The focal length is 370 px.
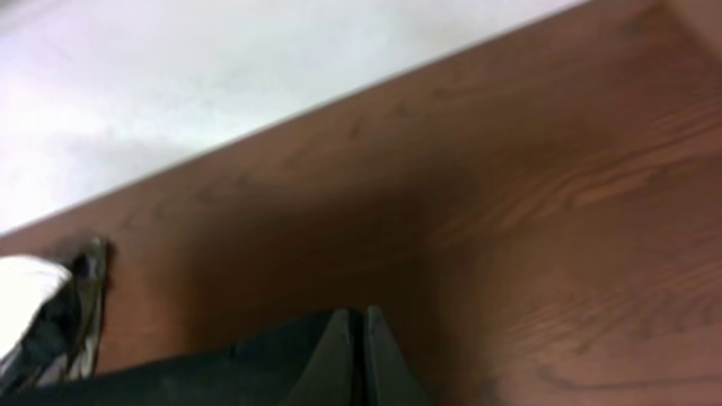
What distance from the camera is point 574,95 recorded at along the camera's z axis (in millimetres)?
573

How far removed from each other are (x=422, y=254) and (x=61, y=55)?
2.004 feet

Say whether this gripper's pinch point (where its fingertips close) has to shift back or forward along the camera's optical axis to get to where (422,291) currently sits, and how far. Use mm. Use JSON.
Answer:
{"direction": "forward", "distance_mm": 436}

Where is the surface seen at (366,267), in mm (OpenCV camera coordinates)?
(13, 104, 571)

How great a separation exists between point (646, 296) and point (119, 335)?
836 mm

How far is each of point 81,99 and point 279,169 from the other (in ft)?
1.128

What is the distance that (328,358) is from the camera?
0.068 meters

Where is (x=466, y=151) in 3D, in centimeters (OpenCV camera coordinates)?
(17.7, -8.0, 59.3)

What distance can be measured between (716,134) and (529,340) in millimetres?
377

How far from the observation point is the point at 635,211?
0.484 m

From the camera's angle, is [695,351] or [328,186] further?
[328,186]

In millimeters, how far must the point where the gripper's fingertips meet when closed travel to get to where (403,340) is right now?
451

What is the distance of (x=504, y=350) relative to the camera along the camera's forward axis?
46.9 cm

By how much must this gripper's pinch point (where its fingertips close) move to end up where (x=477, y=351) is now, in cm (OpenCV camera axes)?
(15.8, 16.2, 38.3)

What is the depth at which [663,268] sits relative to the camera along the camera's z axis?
44.9 cm

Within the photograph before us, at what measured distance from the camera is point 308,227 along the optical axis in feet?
2.073

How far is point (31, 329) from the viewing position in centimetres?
60.5

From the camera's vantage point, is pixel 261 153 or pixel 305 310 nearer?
pixel 305 310

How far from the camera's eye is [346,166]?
65.6 centimetres

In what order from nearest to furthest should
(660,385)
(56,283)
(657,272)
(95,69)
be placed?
(660,385) < (657,272) < (95,69) < (56,283)

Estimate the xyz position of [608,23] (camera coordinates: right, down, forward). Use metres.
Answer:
(0.419, -0.297, 0.604)

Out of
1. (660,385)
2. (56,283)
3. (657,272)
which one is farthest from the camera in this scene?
(56,283)

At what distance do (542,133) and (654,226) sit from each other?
19.4 centimetres

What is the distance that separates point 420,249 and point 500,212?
5.11 inches

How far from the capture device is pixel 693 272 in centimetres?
44.0

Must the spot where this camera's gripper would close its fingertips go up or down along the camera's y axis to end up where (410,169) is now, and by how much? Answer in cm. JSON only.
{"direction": "up", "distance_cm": 8.8}
